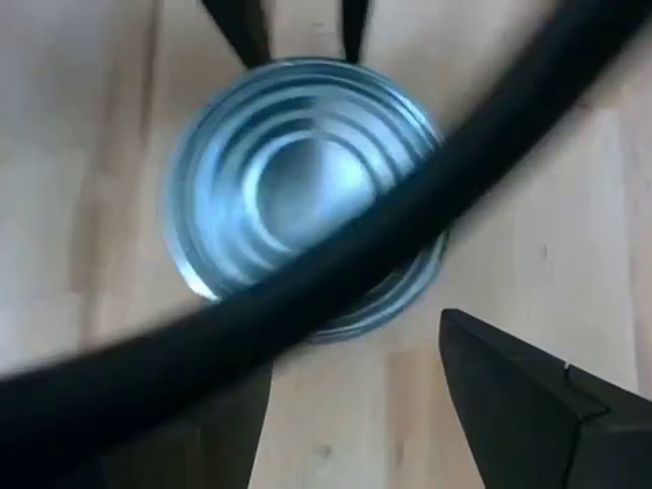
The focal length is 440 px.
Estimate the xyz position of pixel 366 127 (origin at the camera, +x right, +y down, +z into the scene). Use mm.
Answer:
(11, -34, 126)

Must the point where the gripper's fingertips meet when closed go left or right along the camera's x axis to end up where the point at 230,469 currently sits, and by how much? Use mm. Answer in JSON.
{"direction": "left", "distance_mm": 24}

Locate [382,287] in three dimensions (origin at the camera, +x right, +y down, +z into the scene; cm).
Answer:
(1.6, 1.2, 12.4)

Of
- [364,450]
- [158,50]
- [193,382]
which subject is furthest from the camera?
[158,50]

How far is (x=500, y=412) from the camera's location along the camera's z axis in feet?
0.26

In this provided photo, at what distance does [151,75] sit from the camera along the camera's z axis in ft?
0.54

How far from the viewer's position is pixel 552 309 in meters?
0.15

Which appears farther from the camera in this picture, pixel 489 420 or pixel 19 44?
pixel 19 44

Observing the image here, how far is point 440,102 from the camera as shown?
166 mm

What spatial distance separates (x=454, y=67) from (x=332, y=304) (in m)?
0.11

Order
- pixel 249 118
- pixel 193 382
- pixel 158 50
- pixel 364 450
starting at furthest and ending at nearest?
pixel 158 50 > pixel 364 450 > pixel 249 118 > pixel 193 382

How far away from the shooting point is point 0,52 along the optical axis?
0.16 meters

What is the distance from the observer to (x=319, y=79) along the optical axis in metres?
0.13

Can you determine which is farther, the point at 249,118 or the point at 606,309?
the point at 606,309

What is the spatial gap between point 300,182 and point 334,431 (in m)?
0.08

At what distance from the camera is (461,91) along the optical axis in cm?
16.7

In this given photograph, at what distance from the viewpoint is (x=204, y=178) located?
0.399ft

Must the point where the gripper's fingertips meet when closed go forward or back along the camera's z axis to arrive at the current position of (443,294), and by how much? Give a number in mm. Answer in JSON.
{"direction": "forward", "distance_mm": 45}

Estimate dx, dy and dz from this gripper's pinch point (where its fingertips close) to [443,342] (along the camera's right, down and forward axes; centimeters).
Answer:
(1.9, 0.3, -0.4)

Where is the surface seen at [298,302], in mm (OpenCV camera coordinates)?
(-8, 16, 120)

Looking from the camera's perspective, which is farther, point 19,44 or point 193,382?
point 19,44

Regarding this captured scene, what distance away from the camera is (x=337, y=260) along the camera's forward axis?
122 mm

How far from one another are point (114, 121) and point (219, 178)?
66 mm

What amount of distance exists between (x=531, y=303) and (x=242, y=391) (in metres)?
0.12

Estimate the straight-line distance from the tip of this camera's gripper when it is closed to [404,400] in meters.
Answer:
0.05

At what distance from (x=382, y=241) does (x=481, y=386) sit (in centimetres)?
5.0

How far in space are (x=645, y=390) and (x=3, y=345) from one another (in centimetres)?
22.1
